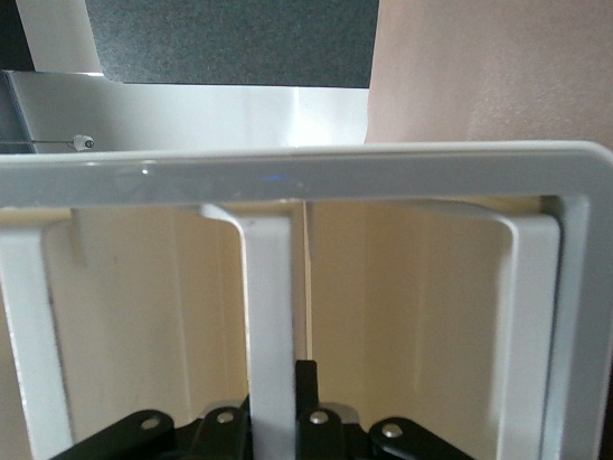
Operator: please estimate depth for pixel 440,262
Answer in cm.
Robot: Around 19.4 cm.
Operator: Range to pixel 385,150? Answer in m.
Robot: Around 0.099 m.
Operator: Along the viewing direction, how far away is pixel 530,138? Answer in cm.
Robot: Around 16.6 cm.
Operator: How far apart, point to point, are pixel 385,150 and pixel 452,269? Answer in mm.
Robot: Around 95 mm.
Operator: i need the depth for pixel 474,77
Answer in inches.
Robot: Around 8.6 in.
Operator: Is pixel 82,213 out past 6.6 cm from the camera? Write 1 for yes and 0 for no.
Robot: 1
